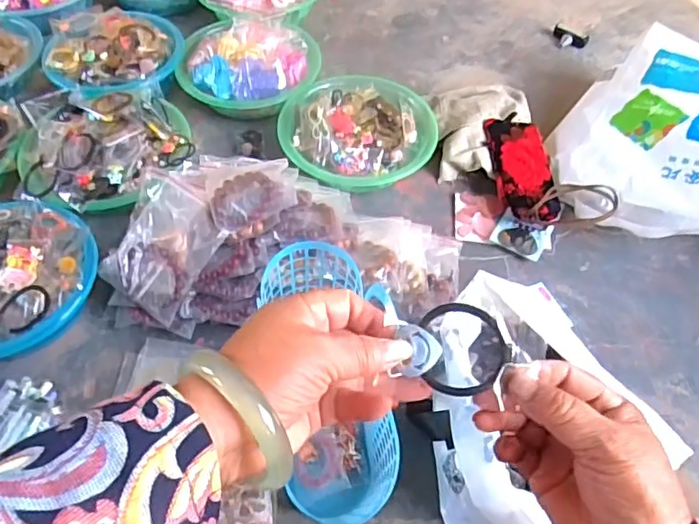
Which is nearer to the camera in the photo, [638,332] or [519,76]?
[638,332]

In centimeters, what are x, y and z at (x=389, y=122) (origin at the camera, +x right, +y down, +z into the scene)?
(6.3, -22.1, 93.2)

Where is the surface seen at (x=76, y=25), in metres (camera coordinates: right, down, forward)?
(-0.475, -0.411, 1.022)

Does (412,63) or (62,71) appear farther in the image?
(412,63)

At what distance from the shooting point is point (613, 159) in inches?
34.88

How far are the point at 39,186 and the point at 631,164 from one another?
0.844 m

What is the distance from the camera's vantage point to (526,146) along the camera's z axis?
0.928 metres

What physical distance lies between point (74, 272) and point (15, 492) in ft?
1.847

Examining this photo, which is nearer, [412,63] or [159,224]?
[159,224]

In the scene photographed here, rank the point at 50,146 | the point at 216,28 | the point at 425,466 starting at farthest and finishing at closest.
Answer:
the point at 216,28 > the point at 50,146 > the point at 425,466

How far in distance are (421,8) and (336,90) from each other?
43.3 cm

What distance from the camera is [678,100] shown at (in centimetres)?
87.7

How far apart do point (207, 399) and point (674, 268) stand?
31.55 inches

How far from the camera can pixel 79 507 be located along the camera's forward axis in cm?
21.5

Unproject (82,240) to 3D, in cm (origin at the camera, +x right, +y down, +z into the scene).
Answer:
(-34.1, -2.8, 75.1)

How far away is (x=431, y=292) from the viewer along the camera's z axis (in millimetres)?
770

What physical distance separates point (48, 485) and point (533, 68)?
1117mm

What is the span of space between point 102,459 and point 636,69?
984mm

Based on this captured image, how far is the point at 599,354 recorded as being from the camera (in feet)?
2.537

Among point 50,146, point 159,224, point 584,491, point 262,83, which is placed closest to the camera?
point 584,491

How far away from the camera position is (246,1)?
1.067 m

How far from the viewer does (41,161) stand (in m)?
0.827

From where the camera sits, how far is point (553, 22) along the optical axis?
1211 millimetres
